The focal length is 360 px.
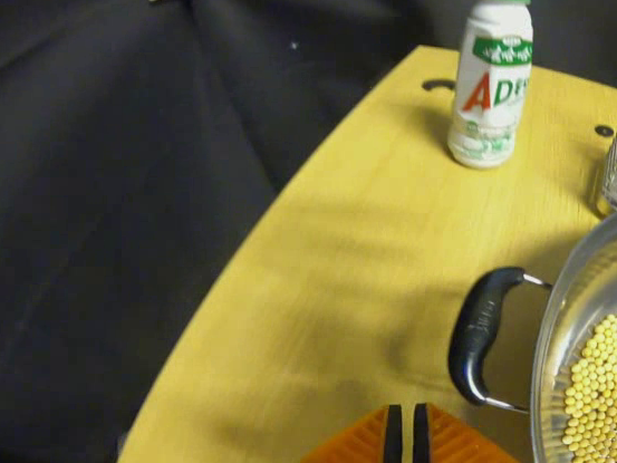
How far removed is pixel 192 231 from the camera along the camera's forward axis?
58.3 centimetres

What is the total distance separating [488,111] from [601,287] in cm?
17.1

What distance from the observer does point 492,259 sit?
22.5cm

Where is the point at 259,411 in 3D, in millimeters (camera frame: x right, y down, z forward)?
(-37, 122, 194)

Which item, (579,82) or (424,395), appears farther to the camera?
(579,82)

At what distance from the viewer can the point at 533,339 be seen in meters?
0.18

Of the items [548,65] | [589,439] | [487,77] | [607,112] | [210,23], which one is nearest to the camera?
[589,439]

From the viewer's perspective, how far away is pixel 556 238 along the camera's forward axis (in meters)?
0.22

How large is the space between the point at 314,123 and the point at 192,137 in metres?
0.25

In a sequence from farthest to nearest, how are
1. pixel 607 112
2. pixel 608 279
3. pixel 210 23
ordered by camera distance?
pixel 210 23 > pixel 607 112 > pixel 608 279

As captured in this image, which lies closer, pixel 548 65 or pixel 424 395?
pixel 424 395

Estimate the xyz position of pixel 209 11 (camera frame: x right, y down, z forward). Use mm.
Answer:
(-198, -409, 480)

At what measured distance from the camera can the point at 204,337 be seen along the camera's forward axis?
236 millimetres

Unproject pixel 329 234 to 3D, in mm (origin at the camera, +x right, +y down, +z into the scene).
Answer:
(16, 3, 271)

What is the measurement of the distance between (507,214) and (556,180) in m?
0.07

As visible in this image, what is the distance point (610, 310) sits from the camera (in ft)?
0.54

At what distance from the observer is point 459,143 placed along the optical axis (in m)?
0.28

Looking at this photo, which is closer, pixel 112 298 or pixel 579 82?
pixel 579 82

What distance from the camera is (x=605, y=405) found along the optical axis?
13.2 cm

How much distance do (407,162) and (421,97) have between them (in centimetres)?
13.4

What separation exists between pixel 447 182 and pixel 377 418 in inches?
9.01

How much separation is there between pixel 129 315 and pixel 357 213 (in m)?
0.46

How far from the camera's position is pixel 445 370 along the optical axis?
0.605 ft
